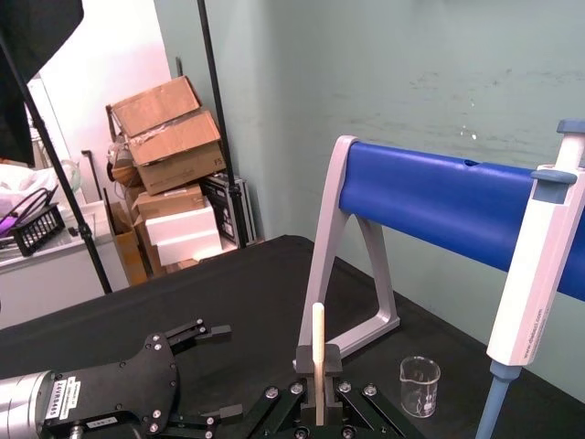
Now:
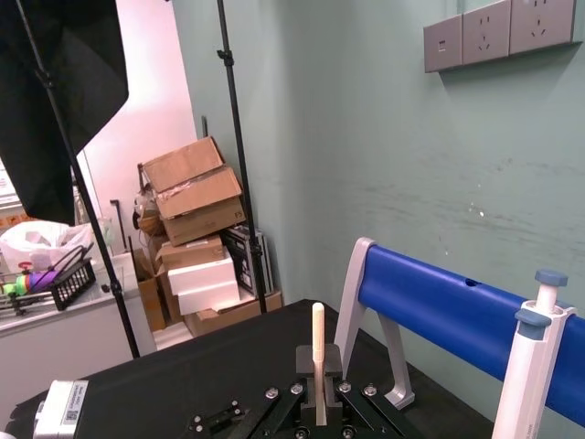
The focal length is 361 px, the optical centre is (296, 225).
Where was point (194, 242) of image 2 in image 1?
[172, 191]
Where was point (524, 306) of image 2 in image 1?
[540, 168]
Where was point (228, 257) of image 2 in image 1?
[208, 206]
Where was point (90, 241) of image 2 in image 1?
[55, 184]
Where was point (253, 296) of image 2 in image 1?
[236, 245]
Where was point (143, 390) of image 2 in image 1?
[110, 325]
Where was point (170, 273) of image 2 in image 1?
[148, 222]
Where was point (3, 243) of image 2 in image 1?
out of view
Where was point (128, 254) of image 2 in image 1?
[100, 202]
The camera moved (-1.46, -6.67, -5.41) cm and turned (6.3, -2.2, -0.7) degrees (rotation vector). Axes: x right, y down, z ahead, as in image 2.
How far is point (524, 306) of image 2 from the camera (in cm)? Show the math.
Match in image 1: (540, 168)
Lens distortion: small
With the camera's turn undone = (540, 168) rotated by (-6.3, 2.2, 0.7) degrees = (558, 210)
Shift in y = 210 - 306 = -96 px
Pixels from centre = 210 - 225 = -15 px
Depth = (focal length * move down - pixels from centre * move ahead) / shift = (361 * (-6.67) - (-15) * (-5.41)) / (-96) = (-2407.87 - 81.15) / (-96) = -2489.02 / (-96) = 25.9 cm
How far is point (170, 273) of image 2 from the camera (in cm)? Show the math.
Match in image 1: (148, 222)
Lens distortion: small
With the camera's turn undone = (148, 222) rotated by (-6.3, 2.2, 0.7) degrees = (163, 260)
Shift in y = 260 - 273 = -13 px
Pixels from centre = 260 - 225 = 35 px
Depth = (focal length * move down - pixels from centre * move ahead) / shift = (361 * (-6.67) - 35 * (-5.41)) / (-13) = (-2407.87 - (-189.35)) / (-13) = -2218.52 / (-13) = 170.7 cm
